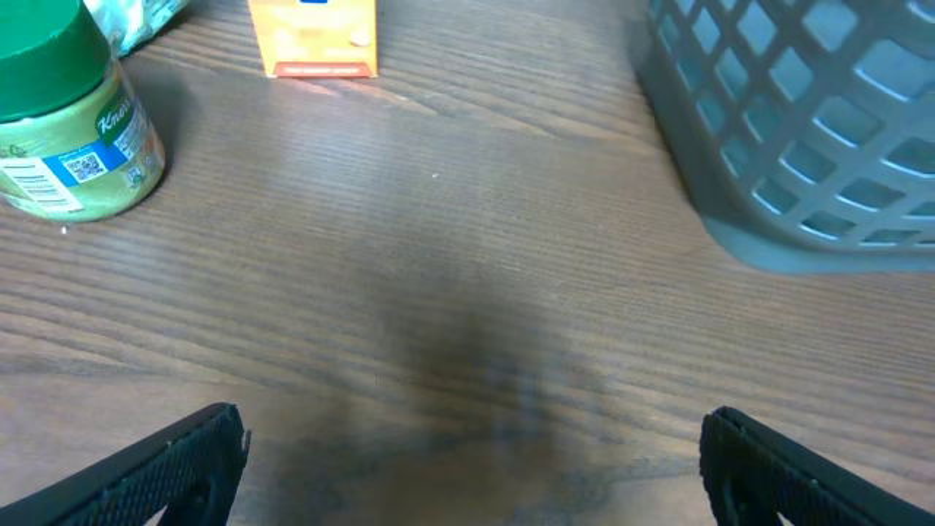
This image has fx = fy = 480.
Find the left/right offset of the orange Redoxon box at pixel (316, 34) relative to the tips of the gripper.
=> 0.089 meters to the left
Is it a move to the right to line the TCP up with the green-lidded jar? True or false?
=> False
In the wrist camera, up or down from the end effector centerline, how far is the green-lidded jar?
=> 0.028 meters up
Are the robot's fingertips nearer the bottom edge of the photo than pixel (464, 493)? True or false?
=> False
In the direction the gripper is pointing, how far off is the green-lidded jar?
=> 0.120 meters
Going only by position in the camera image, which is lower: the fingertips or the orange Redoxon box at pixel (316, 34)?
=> The fingertips
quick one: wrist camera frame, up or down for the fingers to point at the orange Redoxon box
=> Up
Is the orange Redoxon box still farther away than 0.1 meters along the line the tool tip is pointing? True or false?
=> True
